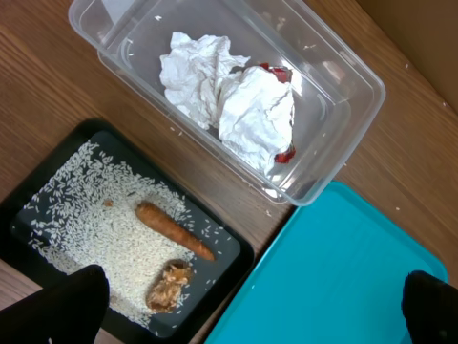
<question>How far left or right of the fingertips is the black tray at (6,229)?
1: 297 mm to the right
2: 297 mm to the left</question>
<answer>2</answer>
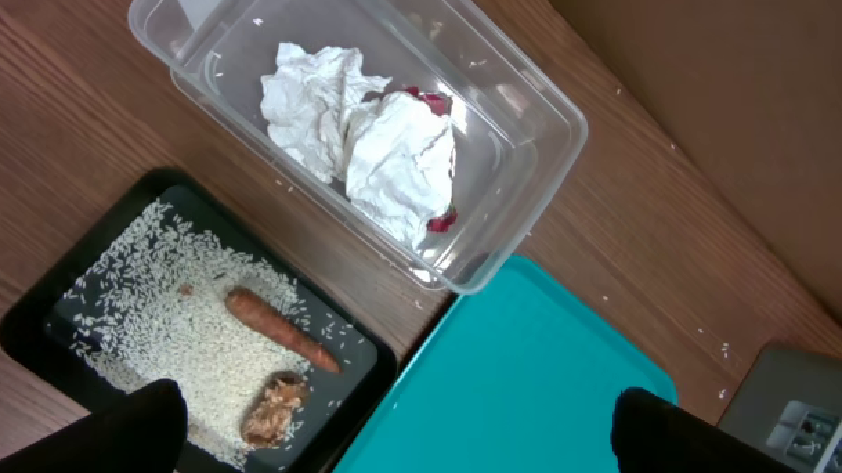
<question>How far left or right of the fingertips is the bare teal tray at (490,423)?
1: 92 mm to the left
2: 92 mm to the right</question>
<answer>2</answer>
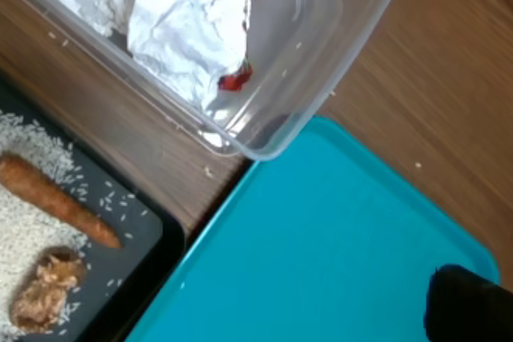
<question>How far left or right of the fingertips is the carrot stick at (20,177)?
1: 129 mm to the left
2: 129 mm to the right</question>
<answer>1</answer>
